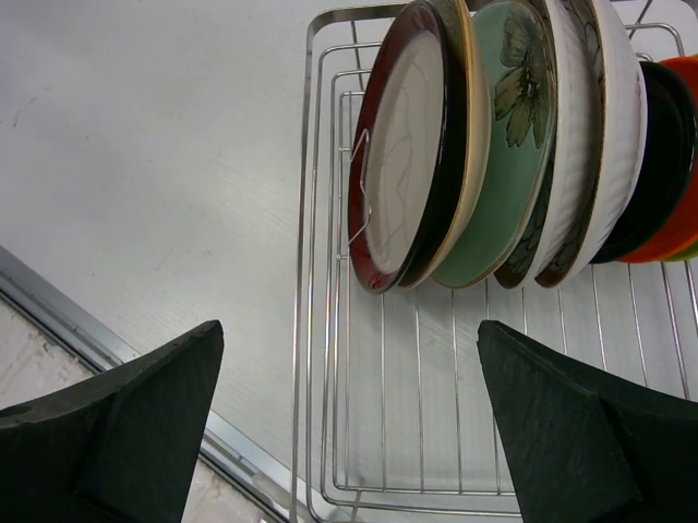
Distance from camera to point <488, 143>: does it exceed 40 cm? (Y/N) N
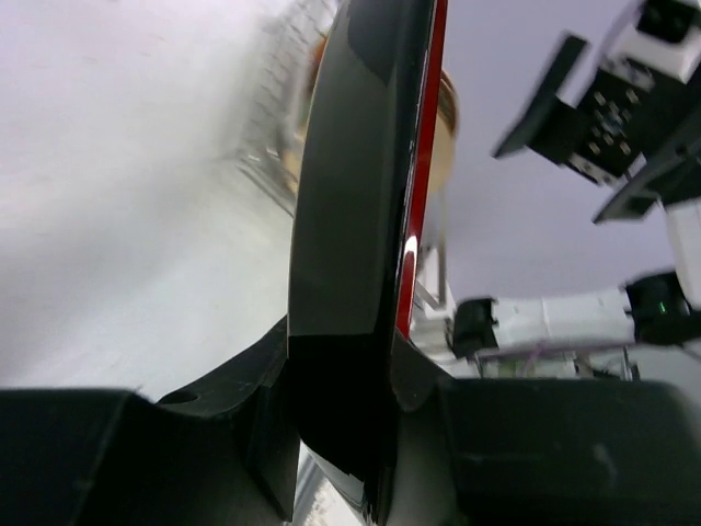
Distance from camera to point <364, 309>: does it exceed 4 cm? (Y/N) Y
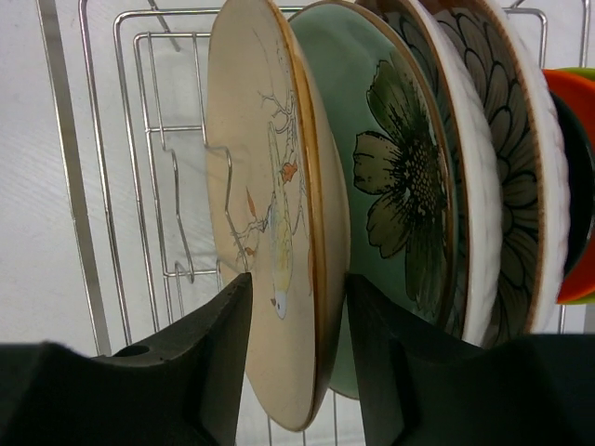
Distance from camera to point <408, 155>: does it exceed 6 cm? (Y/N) Y
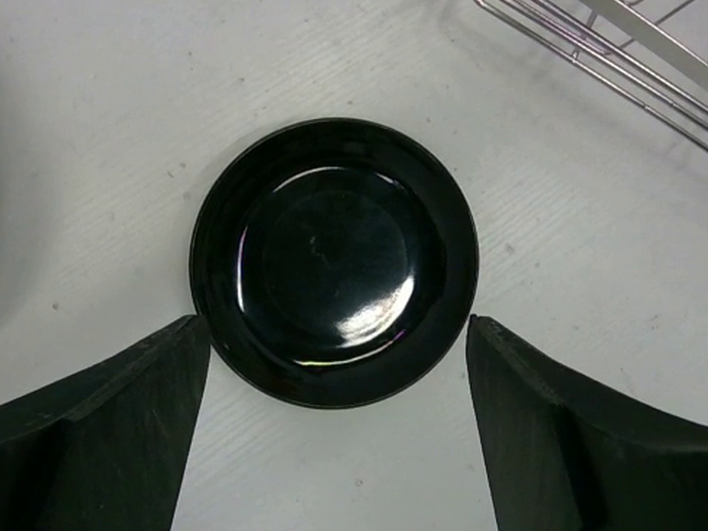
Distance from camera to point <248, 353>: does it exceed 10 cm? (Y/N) Y
